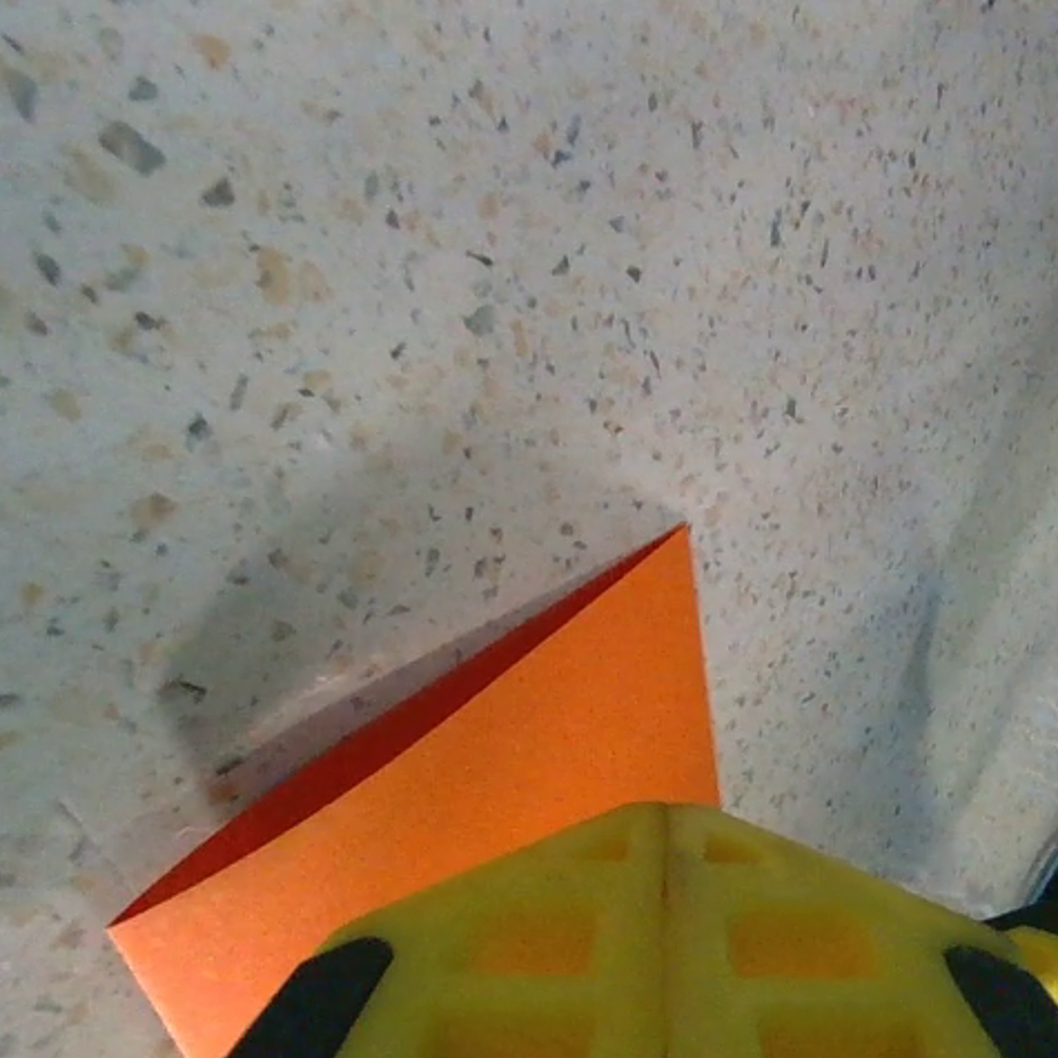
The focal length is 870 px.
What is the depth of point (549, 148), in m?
0.107
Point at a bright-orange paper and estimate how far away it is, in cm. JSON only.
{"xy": [575, 718], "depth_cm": 13.3}
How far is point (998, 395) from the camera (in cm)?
23.6
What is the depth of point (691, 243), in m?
0.131
